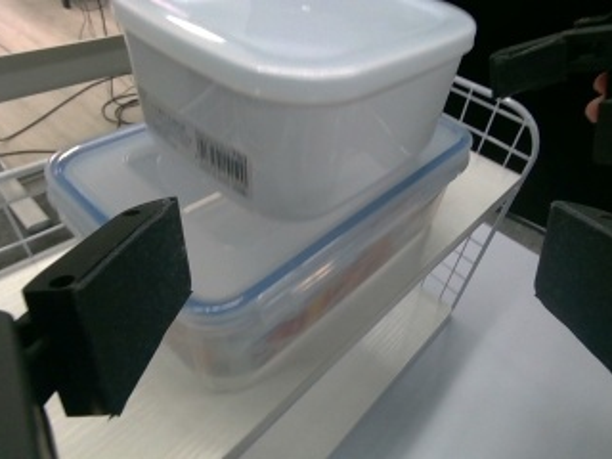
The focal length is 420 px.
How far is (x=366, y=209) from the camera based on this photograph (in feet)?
0.587

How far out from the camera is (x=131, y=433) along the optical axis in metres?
0.169

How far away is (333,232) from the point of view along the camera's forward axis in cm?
16.7

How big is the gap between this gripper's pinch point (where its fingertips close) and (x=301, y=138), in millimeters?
44

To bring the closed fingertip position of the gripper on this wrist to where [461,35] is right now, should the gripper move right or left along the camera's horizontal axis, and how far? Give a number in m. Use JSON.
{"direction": "right", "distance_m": 0.042}

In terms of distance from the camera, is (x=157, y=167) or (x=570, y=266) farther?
(x=157, y=167)

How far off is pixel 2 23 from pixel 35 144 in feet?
4.067

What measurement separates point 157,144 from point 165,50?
0.216 ft

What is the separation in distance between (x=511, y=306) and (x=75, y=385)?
1.664ft

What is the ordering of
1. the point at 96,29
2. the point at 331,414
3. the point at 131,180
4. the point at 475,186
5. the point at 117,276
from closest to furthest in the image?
the point at 117,276
the point at 131,180
the point at 475,186
the point at 331,414
the point at 96,29

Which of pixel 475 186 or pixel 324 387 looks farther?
pixel 324 387

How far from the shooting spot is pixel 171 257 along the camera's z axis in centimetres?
9.4

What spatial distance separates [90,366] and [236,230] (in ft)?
0.316

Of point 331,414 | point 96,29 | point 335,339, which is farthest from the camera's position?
point 96,29

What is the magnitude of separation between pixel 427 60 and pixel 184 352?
150mm

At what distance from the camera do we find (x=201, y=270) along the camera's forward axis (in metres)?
0.149

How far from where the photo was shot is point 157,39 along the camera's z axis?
0.452 ft

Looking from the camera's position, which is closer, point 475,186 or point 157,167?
point 157,167

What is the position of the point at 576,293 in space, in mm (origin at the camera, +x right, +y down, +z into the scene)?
(58, 14, 84)

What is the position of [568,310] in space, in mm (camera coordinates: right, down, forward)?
(58, 18, 87)

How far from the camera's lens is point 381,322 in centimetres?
43.8

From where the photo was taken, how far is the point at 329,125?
0.432 ft

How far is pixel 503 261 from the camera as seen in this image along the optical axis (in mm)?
537

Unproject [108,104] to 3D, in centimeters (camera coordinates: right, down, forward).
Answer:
(-90.4, -57.6, 195.3)

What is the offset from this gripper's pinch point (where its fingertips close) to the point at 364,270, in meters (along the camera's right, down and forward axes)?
(0.013, 0.015, 0.105)

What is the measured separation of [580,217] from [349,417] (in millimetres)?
328

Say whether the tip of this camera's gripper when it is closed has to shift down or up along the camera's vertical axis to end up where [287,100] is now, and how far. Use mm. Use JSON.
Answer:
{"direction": "up", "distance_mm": 43}
